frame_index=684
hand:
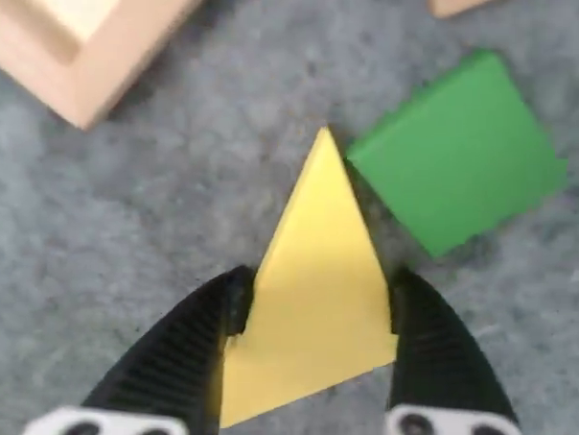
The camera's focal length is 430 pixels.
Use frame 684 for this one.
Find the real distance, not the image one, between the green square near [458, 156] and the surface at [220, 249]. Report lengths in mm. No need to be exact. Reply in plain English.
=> 63 millimetres or so.
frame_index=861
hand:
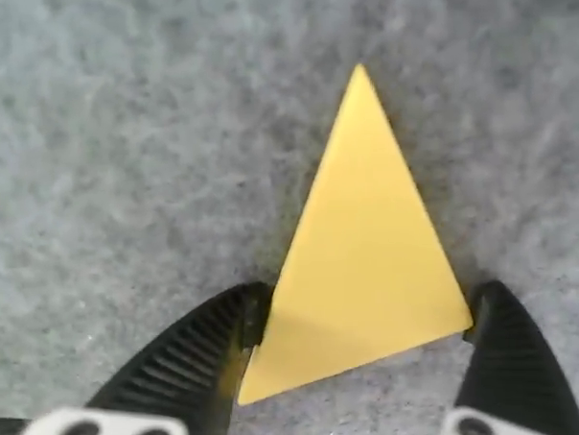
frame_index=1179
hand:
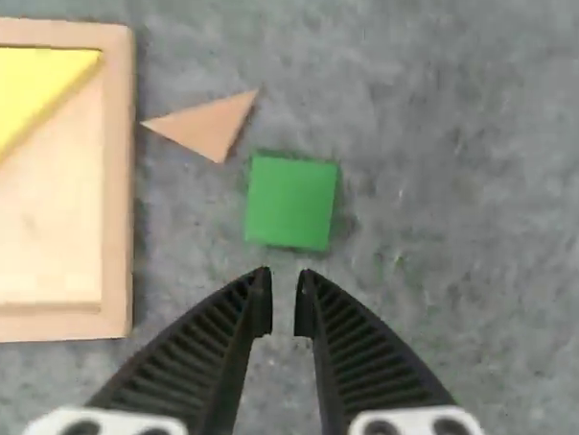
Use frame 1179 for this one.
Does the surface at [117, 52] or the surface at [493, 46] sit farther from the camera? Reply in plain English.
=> The surface at [493, 46] lies farther out.
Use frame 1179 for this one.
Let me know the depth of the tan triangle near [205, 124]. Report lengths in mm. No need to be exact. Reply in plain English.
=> About 181 millimetres from the camera.
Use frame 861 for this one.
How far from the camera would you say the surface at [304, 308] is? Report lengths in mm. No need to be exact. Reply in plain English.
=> I'd say 114 millimetres.
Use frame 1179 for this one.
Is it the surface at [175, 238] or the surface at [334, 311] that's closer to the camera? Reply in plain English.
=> The closer one is the surface at [334, 311].
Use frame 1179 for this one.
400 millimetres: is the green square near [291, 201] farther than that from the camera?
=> No
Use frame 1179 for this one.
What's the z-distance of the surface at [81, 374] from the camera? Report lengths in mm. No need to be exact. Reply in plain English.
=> Its depth is about 180 millimetres.
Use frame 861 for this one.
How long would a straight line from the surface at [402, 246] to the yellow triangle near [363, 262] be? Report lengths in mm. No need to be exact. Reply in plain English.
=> I'd say 10 millimetres.
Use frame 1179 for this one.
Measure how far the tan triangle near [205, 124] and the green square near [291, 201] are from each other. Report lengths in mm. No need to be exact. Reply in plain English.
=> About 48 millimetres apart.
